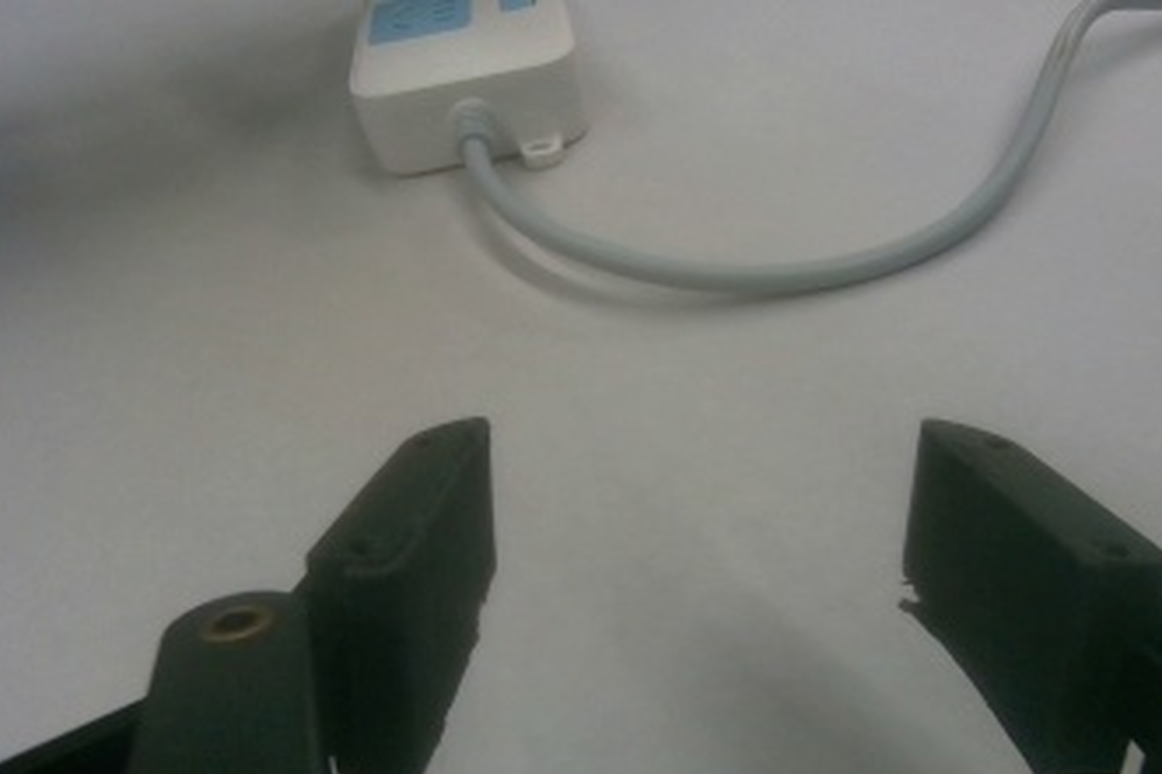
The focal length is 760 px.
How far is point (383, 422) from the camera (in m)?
0.185
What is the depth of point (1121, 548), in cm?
7.0
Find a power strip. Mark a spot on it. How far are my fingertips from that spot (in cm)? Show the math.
Where the fingertips would meet: pixel (696, 464), depth ≈ 11.2 cm
Power strip: pixel (449, 54), depth ≈ 23.2 cm
Ahead = object depth - fingertip depth = 23.2 - 11.2 = 12.0 cm
Right of the fingertips ≈ -6.6 cm
Down from the fingertips ≈ -11.8 cm
Total distance = √(ahead² + right² + down²) = √(12.0² + (-6.6)² + (-11.8)²) = 18.1 cm
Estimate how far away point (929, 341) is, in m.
0.182
